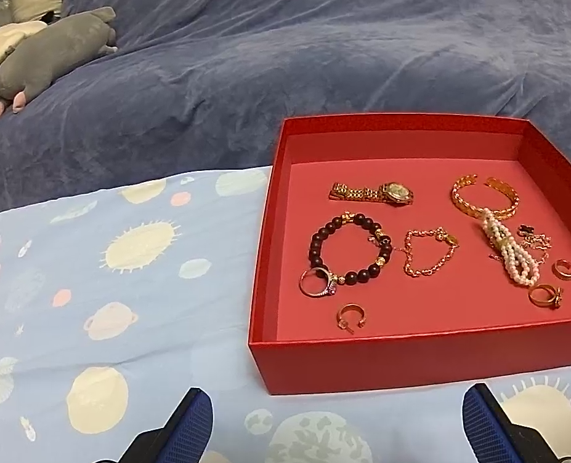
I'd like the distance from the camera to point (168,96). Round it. Depth: 75 cm.
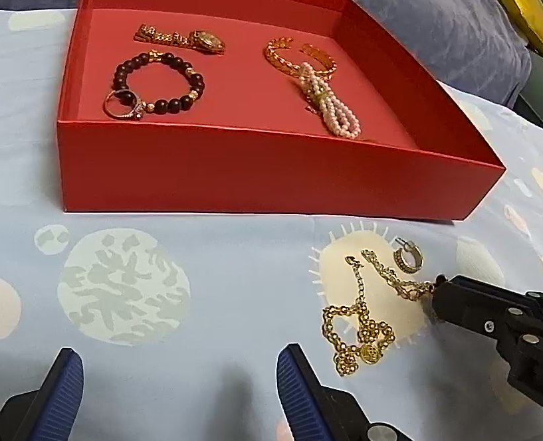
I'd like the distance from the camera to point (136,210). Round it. Depth: 17 cm.
